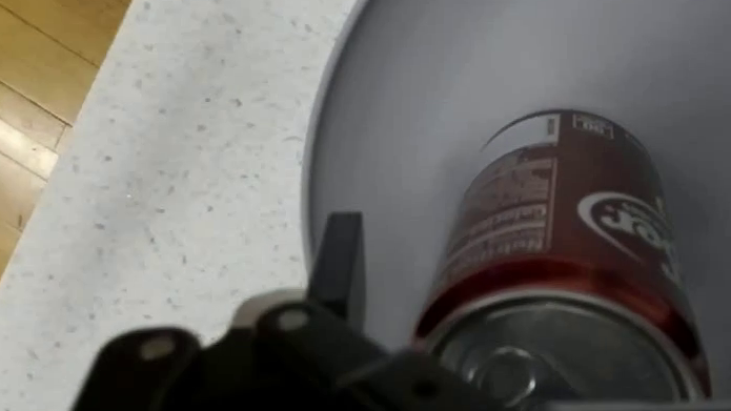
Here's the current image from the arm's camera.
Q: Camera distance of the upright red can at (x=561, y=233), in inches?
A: 5.7 inches.
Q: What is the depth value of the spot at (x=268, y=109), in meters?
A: 0.243 meters.
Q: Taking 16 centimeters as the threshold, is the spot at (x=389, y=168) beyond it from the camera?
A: Yep.
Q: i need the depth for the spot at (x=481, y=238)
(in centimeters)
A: 15.5 centimeters.
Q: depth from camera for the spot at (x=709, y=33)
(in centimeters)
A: 20.0 centimeters.
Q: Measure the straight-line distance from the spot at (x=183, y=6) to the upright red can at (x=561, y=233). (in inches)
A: 5.7 inches.
